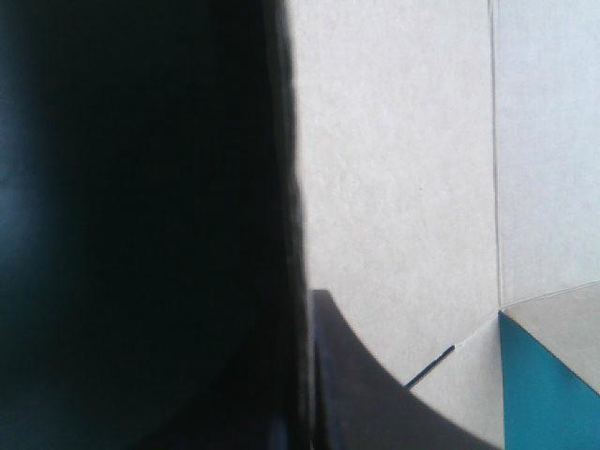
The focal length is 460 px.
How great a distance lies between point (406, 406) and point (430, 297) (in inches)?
6.21

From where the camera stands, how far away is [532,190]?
10.14 inches

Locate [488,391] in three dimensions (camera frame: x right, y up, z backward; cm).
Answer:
(10.1, -10.0, -24.7)

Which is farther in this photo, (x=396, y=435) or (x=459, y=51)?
(x=459, y=51)

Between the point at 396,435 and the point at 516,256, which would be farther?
the point at 516,256

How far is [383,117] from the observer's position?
191 mm

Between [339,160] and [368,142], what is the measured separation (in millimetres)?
17

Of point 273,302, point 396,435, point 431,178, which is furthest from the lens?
point 431,178

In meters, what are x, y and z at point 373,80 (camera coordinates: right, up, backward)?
(0.031, 0.049, -0.187)

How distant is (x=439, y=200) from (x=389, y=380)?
153 mm

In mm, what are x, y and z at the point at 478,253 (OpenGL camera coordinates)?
(93, -26, -237)

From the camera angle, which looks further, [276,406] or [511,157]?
[511,157]

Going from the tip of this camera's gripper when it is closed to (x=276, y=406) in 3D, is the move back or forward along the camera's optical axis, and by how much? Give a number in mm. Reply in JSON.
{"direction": "back", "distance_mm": 51}

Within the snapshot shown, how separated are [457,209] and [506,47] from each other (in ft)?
0.288

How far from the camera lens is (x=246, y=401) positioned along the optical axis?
0.071 meters

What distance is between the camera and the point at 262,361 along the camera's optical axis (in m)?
0.083

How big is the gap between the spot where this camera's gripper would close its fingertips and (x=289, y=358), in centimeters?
3.1

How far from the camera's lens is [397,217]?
20.1 centimetres

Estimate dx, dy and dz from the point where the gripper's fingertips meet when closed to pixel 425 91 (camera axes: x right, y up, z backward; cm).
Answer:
(5.6, 8.1, -8.6)

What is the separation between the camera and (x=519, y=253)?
0.836 ft

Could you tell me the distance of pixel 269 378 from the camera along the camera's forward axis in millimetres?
77

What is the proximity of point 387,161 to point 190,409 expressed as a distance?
0.475 ft

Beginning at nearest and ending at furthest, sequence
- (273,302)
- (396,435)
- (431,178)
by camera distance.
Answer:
(396,435)
(273,302)
(431,178)

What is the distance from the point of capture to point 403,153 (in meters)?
0.200

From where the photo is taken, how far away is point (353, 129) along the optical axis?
0.182 meters
